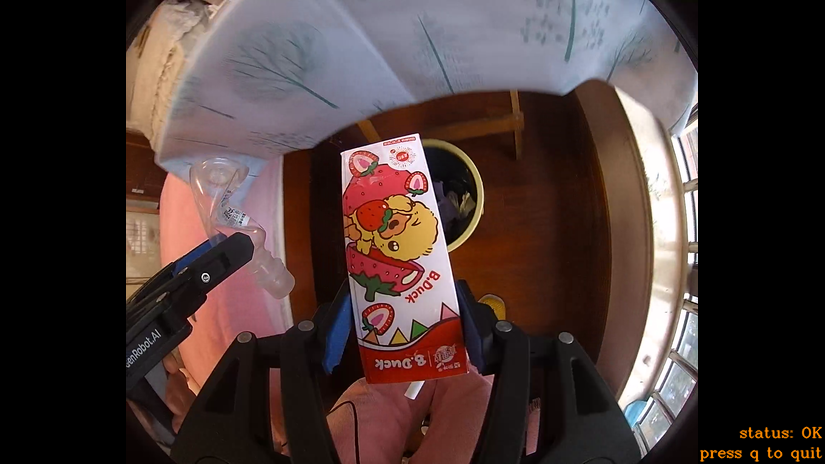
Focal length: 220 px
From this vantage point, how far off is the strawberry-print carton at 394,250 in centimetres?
In camera coordinates, the strawberry-print carton at 394,250 has a depth of 10.3 cm.
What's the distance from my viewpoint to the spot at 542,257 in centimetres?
Measured from the camera, the spot at 542,257 is 55.2 cm away.
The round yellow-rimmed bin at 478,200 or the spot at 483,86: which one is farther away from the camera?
Of the round yellow-rimmed bin at 478,200 and the spot at 483,86, the more distant from the viewpoint is the round yellow-rimmed bin at 478,200.
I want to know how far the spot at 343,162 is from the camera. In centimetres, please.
The depth at the spot at 343,162 is 12.3 cm.
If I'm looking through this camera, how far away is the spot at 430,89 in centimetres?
Looking through the camera, the spot at 430,89 is about 16.6 cm away.
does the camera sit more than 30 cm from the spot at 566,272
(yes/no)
yes
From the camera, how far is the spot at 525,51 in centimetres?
The estimated depth of the spot at 525,51 from the camera is 10.6 cm.
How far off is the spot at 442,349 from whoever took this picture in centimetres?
Seen from the camera, the spot at 442,349 lies at a depth of 8.4 cm.
